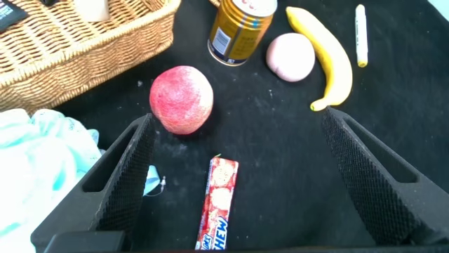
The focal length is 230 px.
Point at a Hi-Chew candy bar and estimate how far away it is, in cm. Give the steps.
Pixel: (223, 167)
Edge pixels: (204, 203), (230, 207)
Size in pixels = √((230 - 204)² + (207 - 203)²) = 26 px
Actual size ≈ 2.7 cm
Depth = focal length · actual size / size in pixels = 230 · 2.7 / 26 = 23.9 cm
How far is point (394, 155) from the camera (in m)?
0.09
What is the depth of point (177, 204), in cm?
24.0
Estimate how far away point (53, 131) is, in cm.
17.3
